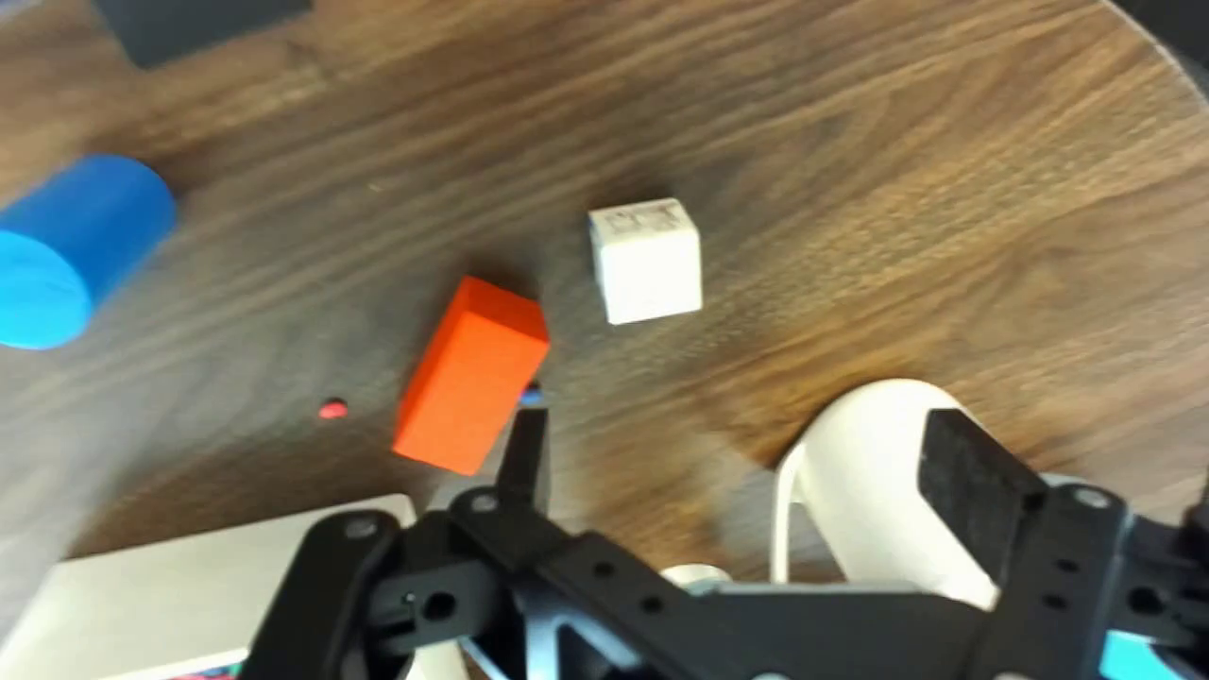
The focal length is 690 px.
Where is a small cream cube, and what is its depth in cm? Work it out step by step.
Pixel: (650, 263)
Endpoints: (638, 203), (658, 318)
Apparent size = sqrt((658 - 638)^2 + (318 - 203)^2) = 117 px
True size: about 3.9 cm
Depth = focal length * true size / apparent size = 690 * 3.9 / 117 = 23.0 cm
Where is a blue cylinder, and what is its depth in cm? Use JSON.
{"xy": [85, 246], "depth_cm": 16.4}
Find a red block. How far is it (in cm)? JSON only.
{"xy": [471, 377], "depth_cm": 22.8}
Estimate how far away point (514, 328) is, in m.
0.224
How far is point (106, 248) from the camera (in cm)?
17.1
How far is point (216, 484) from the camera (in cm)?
26.8
